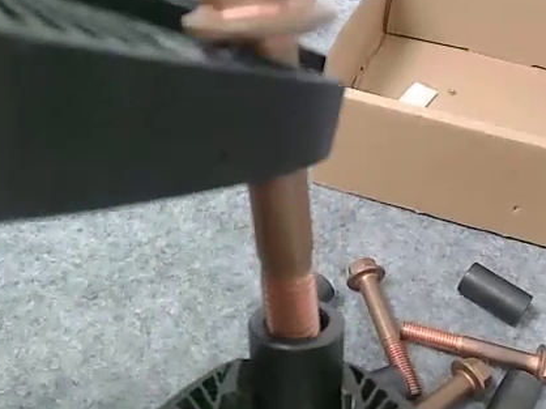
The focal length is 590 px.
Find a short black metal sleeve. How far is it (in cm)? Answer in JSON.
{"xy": [481, 286], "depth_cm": 29.9}
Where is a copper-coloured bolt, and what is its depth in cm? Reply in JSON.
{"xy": [542, 362], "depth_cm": 27.2}
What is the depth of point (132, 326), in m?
0.283
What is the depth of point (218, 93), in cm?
6.6
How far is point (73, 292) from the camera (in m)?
0.291
